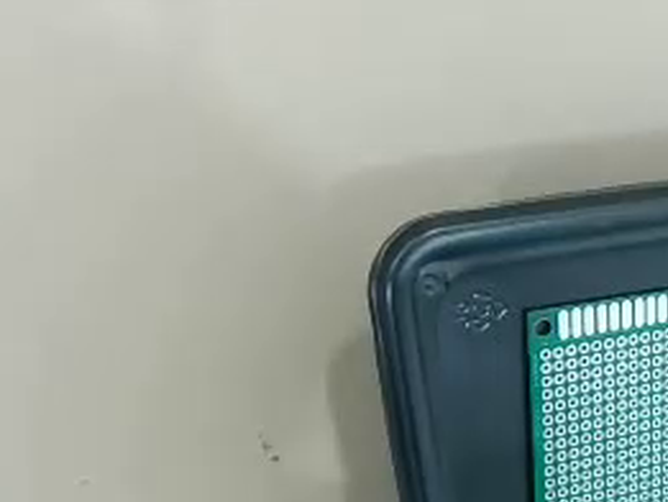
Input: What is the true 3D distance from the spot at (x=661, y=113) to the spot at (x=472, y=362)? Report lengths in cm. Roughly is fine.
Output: 6 cm
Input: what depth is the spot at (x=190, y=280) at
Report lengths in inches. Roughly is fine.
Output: 6 in
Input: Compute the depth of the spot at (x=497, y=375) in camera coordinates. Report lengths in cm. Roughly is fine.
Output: 15 cm
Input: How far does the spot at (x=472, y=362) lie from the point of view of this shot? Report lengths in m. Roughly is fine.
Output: 0.15 m
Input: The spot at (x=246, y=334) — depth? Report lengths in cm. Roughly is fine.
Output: 14 cm
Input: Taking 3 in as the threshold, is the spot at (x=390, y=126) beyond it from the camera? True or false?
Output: true
